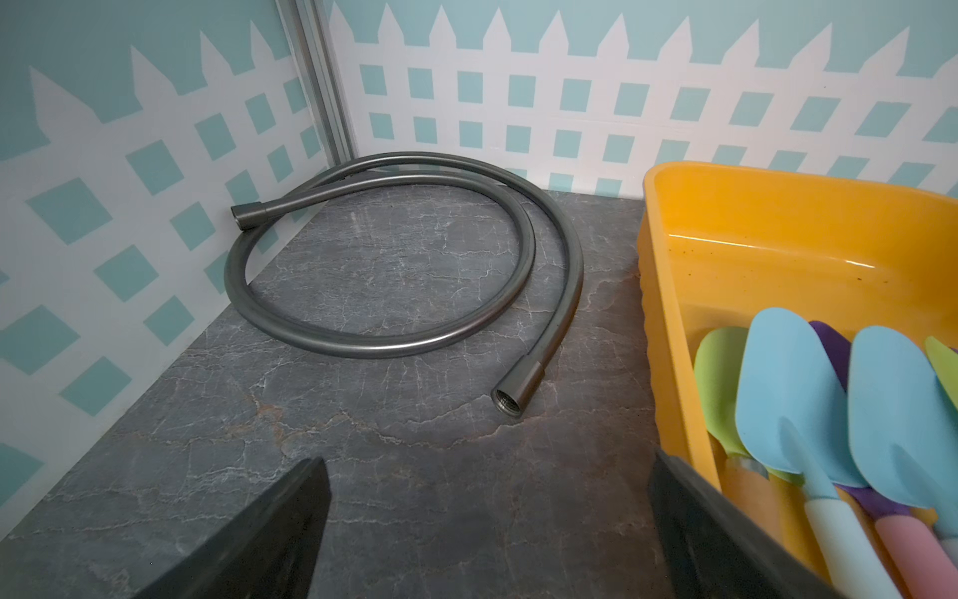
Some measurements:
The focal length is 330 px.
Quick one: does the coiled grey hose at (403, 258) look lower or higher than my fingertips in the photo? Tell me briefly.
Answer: The coiled grey hose at (403, 258) is higher in the photo.
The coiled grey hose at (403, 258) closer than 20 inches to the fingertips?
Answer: Yep
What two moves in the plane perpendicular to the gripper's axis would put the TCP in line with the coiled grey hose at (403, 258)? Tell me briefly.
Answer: It's 2.9 inches to the left and 1.1 inches down.
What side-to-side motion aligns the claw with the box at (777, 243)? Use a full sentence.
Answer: The lateral offset of the box at (777, 243) from the gripper fingertips is 10.7 inches to the right.
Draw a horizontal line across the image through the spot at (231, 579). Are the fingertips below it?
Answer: Nope.
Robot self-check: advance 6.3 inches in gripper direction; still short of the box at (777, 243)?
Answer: Yep
